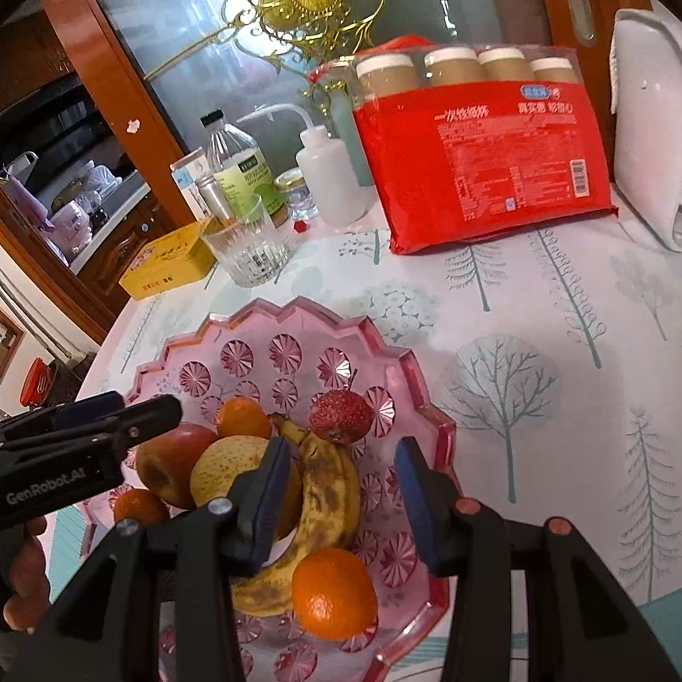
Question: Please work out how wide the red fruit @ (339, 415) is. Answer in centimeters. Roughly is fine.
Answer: approximately 3 centimeters

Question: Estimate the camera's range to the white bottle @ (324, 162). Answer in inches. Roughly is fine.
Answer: approximately 13 inches

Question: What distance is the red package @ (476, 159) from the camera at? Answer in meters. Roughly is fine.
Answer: approximately 0.23 meters

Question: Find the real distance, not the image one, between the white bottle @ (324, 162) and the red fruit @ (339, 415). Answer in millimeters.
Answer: approximately 299 millimeters

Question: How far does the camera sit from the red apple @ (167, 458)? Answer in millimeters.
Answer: approximately 178 millimeters

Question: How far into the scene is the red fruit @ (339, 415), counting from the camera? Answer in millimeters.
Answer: approximately 172 millimeters

